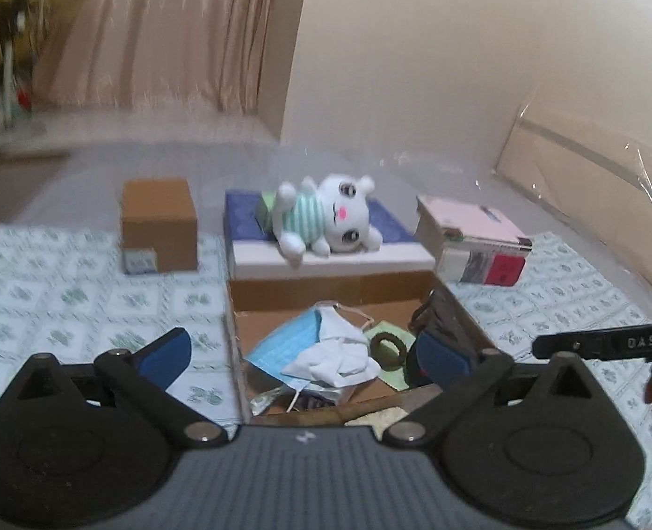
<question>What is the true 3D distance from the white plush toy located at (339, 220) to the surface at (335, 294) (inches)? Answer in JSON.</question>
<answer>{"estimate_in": 4.5}</answer>
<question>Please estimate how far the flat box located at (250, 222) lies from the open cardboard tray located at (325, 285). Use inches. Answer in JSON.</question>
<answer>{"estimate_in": 7.7}</answer>
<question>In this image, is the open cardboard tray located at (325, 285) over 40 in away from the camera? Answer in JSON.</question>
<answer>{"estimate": false}</answer>
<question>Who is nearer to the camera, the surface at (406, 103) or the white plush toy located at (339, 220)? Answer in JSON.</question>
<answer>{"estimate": "white plush toy located at (339, 220)"}</answer>
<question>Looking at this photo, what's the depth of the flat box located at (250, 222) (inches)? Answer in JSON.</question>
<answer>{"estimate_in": 23.9}</answer>
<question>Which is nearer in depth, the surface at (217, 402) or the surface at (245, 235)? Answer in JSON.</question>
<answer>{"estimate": "surface at (217, 402)"}</answer>
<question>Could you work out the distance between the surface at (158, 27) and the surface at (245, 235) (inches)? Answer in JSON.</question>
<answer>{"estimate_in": 65.8}</answer>
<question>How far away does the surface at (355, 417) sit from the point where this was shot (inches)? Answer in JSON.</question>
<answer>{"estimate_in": 13.3}</answer>
